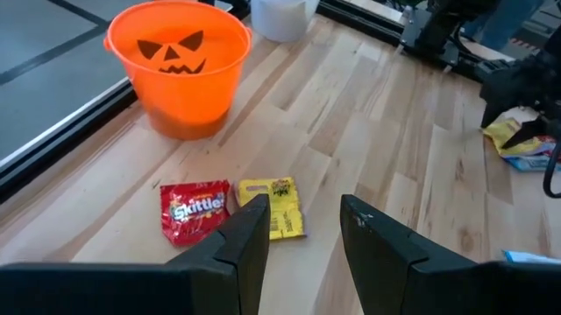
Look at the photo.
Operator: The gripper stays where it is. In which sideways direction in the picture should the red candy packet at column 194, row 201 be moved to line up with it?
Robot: right
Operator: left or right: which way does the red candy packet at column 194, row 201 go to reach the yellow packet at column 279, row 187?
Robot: right
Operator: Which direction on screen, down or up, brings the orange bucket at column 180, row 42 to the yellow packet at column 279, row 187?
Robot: down
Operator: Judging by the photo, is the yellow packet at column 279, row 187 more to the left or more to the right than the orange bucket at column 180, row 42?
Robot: right
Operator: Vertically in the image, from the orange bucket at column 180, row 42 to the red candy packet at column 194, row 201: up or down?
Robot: down
